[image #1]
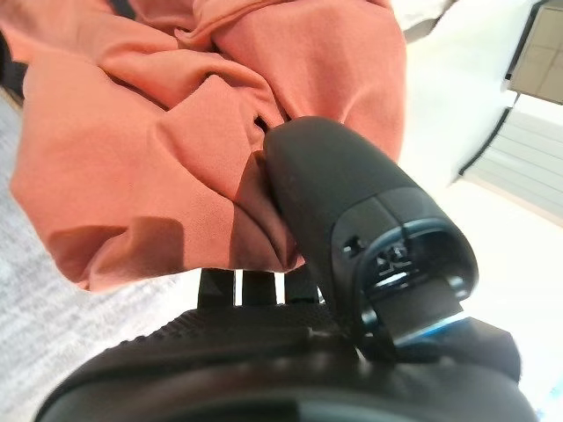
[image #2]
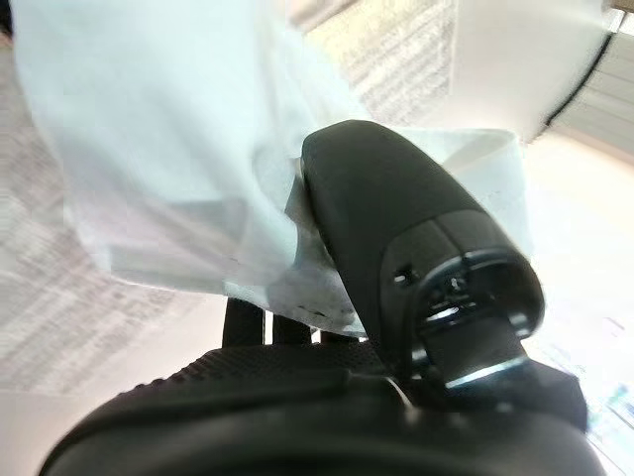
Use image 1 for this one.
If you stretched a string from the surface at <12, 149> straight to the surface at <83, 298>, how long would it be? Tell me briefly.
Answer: Somewhere around 0.603 m.
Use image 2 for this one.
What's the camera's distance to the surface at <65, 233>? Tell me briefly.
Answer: Estimated at 0.835 m.
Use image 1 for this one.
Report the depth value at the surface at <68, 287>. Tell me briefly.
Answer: Depth: 0.911 m.
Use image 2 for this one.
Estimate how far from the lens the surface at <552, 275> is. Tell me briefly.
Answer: Approximately 1.874 m.
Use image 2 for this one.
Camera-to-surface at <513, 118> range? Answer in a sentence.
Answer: I'd estimate 2.072 m.
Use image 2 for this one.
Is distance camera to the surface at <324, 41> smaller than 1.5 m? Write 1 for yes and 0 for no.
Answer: 1
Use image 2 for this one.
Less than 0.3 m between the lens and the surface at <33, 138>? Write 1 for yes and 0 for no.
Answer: 0
